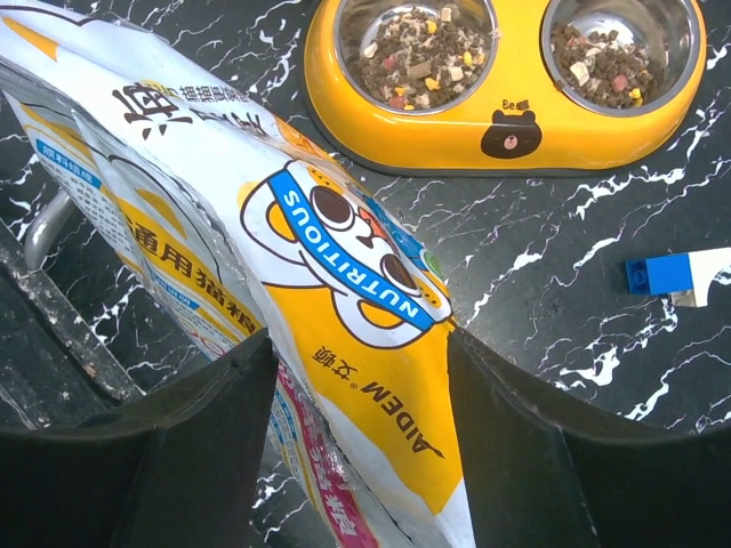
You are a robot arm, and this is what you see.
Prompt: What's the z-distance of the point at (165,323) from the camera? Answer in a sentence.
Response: In camera coordinates, the point at (165,323) has a depth of 0.420 m.

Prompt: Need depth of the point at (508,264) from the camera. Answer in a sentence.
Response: The point at (508,264) is at a depth of 0.419 m.

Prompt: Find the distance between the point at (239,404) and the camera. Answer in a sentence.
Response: The point at (239,404) appears at a camera distance of 0.104 m.

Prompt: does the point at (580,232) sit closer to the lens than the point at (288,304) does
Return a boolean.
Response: false

